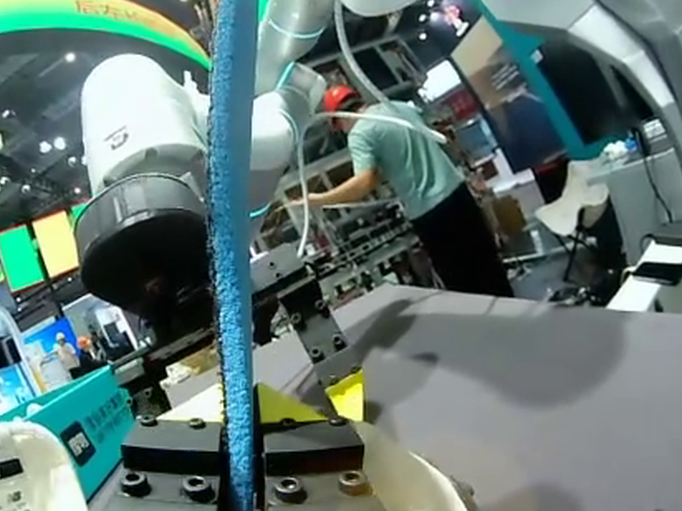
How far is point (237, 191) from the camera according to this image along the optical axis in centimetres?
7.2

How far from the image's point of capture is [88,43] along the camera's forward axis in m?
3.20

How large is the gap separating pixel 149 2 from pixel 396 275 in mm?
4990

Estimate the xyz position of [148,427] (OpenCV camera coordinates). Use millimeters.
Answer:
(-47, 45, 72)

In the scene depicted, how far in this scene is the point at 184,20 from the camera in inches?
167.75

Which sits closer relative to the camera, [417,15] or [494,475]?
[494,475]

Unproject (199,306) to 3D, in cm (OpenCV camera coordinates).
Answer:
(-7.9, 2.9, 18.6)

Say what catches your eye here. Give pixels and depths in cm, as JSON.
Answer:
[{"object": "shoe tongue", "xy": [14, 498], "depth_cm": 7.2}, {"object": "insole", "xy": [232, 194], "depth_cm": 7.2}]

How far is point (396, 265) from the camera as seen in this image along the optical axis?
2539 mm

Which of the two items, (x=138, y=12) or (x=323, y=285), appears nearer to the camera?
(x=323, y=285)

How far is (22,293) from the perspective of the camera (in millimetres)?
4904

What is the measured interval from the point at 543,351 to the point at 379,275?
2170mm

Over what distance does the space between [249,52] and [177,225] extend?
9.0 centimetres

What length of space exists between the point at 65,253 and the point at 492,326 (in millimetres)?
7592

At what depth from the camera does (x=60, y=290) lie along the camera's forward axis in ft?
17.59

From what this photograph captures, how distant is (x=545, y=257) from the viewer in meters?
2.52

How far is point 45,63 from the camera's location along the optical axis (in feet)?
10.08

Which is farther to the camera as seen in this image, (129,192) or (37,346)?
(37,346)
